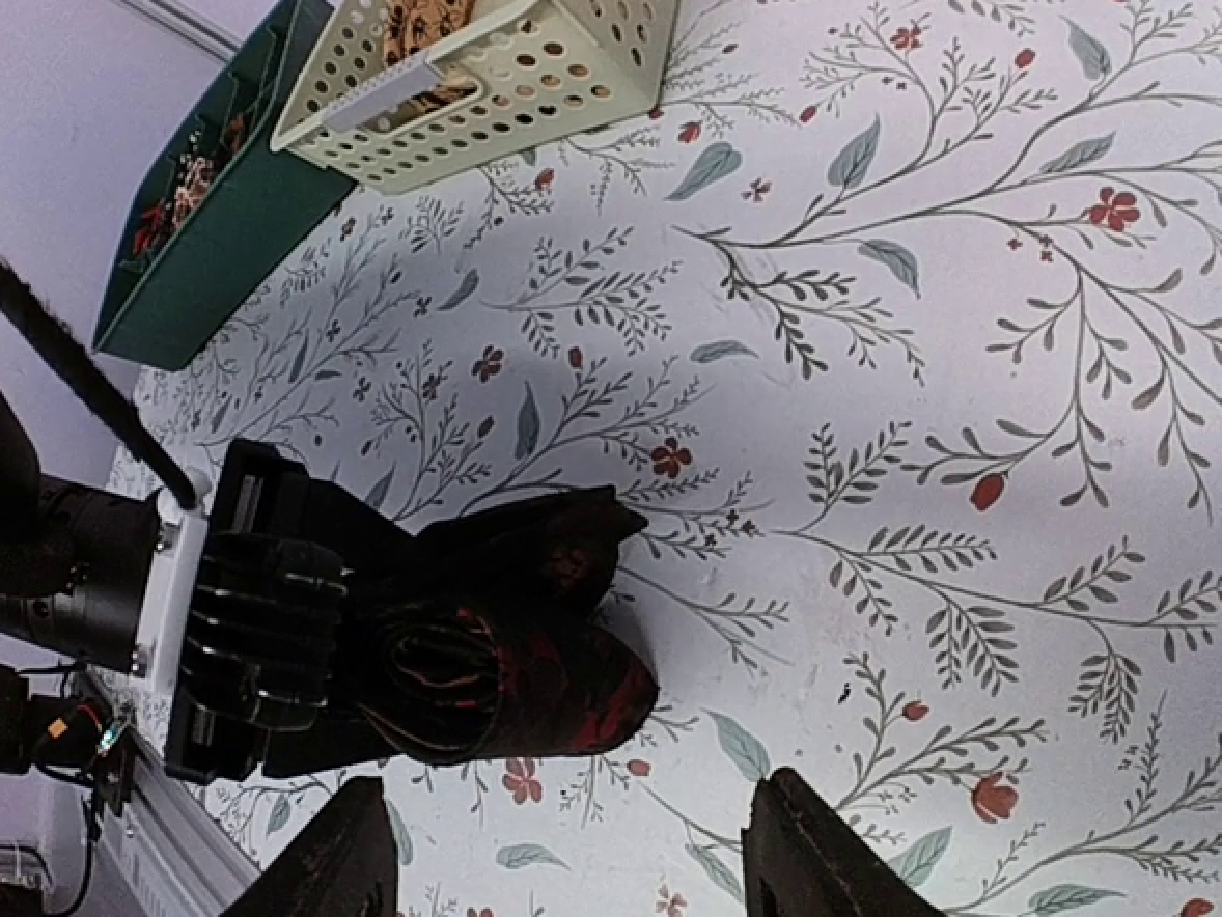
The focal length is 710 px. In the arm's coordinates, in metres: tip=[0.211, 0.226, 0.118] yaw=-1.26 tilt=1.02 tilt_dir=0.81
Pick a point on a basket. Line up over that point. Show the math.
Basket: at (565, 46)
Going straight down, the gripper lands at: (817, 756)
Gap right in the image ≈ -0.031 m
Gap up in the image ≈ 0.249 m
Image right, in the arm's axes = (cos(yaw), sin(yaw)) = (cos(-1.26), sin(-1.26)) = (0.306, -0.952)
Image up, in the arm's axes = (-sin(yaw), cos(yaw)) = (0.952, 0.306)
Move = gap right × image right + gap up × image up = -0.031 × (0.306, -0.952) + 0.249 × (0.952, 0.306) = (0.228, 0.106) m
Goal = tip + move = (0.211, 0.226) + (0.228, 0.106) = (0.439, 0.332) m
Length of the move = √(0.228² + 0.106²) = 0.251 m
Already lined up (within 0.02 m)? 0.251 ≥ 0.02, so no
